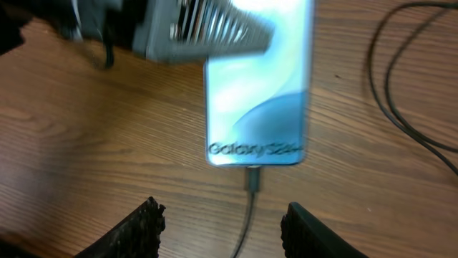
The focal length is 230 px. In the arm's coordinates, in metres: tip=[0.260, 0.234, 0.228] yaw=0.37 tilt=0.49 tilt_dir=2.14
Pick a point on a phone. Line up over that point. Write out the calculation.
Phone: pixel (256, 82)
Where the gripper would land: (245, 161)
Gap right in the picture ~ 0.013 m
Gap up in the picture ~ 0.072 m
Picture right, in the arm's axes = (cos(yaw), sin(yaw)) = (cos(0.37), sin(0.37)) = (0.932, 0.362)
Picture up, in the arm's axes = (-sin(yaw), cos(yaw)) = (-0.362, 0.932)
Move = gap right * picture right + gap up * picture up = 0.013 * (0.932, 0.362) + 0.072 * (-0.362, 0.932) = (-0.014, 0.072) m
Goal = tip + move = (0.260, 0.234) + (-0.014, 0.072) = (0.246, 0.306) m
Distance to move = sqrt((-0.014)**2 + 0.072**2) = 0.073 m
Lined up before moving (within 0.02 m)? 0.073 >= 0.02, so no
